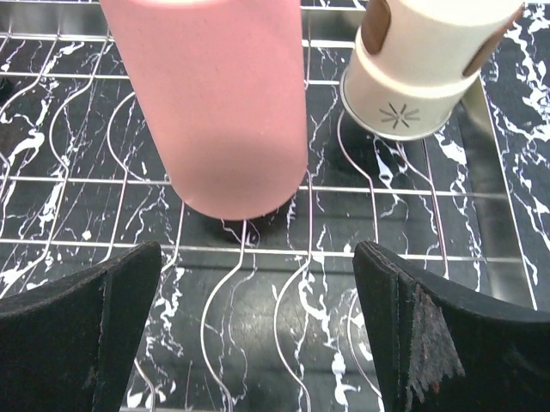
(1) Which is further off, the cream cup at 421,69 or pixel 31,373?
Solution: the cream cup at 421,69
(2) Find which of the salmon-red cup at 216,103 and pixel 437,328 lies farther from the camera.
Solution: the salmon-red cup at 216,103
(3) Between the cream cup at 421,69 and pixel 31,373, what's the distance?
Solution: ~19.1 centimeters
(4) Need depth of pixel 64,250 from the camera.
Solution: ~24.1 centimeters
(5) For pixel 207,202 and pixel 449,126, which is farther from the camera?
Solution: pixel 449,126
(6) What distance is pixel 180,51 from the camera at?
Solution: ~10.9 centimeters
